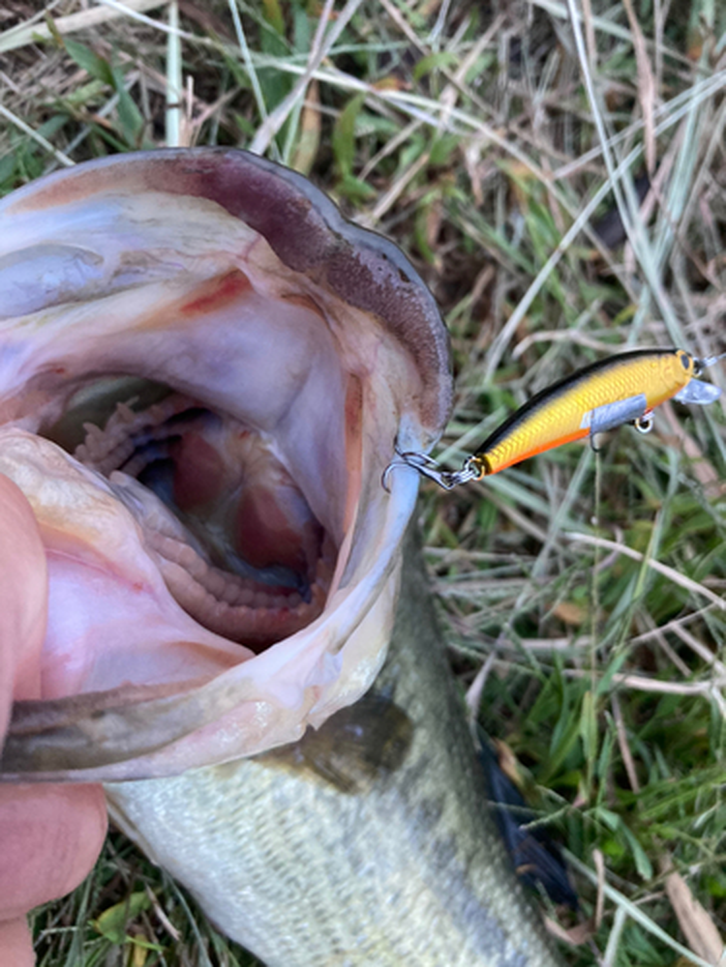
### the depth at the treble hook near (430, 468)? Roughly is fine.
Roughly 30 cm.

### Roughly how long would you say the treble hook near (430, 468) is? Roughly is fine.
I make the treble hook near (430, 468) about 2 cm.

